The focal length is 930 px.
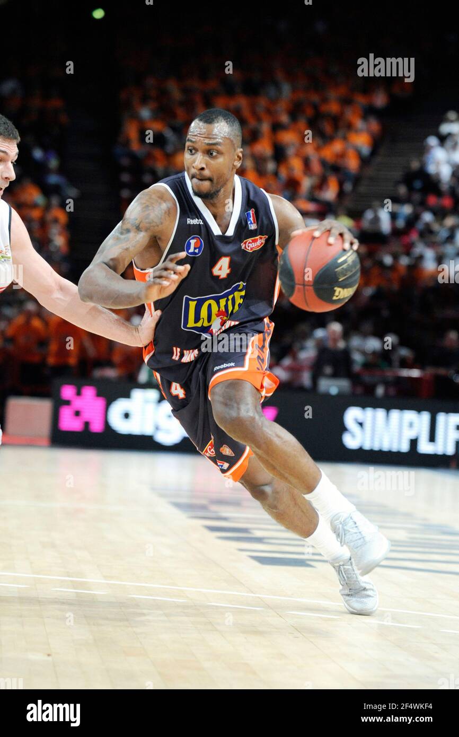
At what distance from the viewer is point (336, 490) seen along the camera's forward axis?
420 centimetres

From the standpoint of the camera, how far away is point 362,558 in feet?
13.2

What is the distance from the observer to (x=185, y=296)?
4391mm

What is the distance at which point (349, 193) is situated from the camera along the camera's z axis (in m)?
18.8

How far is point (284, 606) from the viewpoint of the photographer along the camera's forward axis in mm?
4387

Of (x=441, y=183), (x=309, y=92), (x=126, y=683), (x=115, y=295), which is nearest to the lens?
(x=126, y=683)

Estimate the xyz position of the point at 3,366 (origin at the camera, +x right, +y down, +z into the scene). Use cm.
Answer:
(-320, -3, 1312)

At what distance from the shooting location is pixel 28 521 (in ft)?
21.3

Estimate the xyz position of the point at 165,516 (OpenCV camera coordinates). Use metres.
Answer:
(-0.49, 1.15, 7.17)

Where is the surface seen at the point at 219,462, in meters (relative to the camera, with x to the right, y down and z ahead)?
(-0.05, 0.45, 4.43)

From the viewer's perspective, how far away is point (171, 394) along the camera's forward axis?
4.52m

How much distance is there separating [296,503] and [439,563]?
196 cm

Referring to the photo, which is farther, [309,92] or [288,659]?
[309,92]

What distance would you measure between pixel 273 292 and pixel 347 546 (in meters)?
1.35

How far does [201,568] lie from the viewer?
205 inches

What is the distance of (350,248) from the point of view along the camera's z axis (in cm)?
437

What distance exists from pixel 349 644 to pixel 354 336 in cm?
1075

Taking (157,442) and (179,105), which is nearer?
(157,442)

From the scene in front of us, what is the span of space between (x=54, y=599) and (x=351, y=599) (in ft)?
4.51

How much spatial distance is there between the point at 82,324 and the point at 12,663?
5.69ft

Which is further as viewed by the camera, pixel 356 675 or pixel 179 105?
pixel 179 105

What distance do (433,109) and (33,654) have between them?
69.3 ft

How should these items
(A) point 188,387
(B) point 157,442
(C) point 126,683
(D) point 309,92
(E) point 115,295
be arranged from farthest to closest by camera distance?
(D) point 309,92, (B) point 157,442, (A) point 188,387, (E) point 115,295, (C) point 126,683
